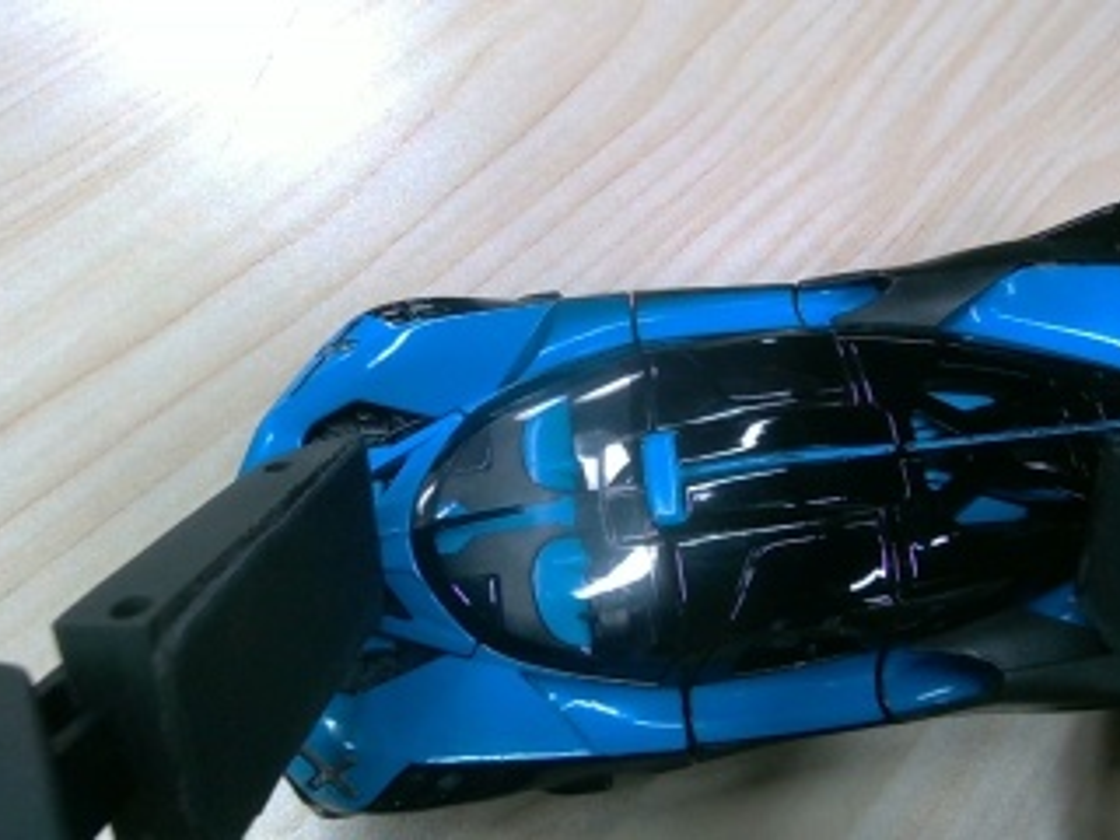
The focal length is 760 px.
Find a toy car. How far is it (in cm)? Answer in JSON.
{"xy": [729, 491], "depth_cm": 9.4}
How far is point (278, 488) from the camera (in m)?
0.074
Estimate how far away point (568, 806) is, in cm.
10.8
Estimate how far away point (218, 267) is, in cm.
13.8
